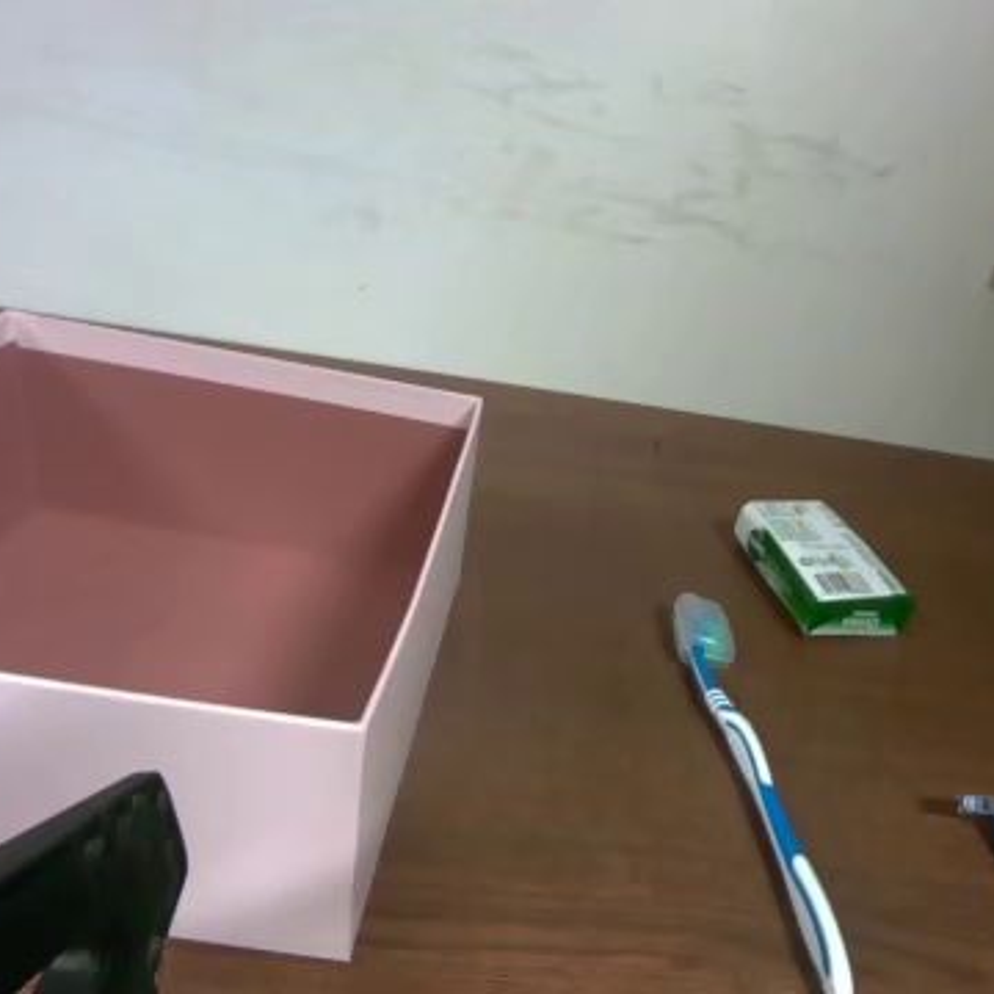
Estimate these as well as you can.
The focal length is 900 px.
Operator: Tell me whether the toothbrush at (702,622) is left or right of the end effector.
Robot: right
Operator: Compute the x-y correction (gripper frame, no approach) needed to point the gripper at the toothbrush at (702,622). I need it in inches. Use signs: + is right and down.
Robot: [2, 6]
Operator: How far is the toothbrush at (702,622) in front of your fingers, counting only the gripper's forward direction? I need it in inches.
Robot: 11
